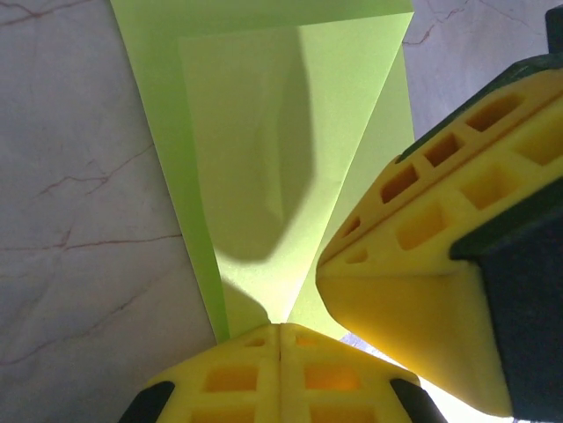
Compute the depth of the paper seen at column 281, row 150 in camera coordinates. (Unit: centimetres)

9.1 centimetres, roughly.

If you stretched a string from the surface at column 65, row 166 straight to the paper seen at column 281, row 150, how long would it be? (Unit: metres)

~0.050 metres

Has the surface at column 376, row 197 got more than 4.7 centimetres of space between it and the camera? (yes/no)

Yes.

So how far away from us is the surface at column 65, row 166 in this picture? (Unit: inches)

2.4 inches from the camera.

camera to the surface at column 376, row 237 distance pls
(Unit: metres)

The surface at column 376, row 237 sits about 0.071 metres away.

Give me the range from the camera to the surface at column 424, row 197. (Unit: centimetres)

The camera is 6.8 centimetres from the surface at column 424, row 197.

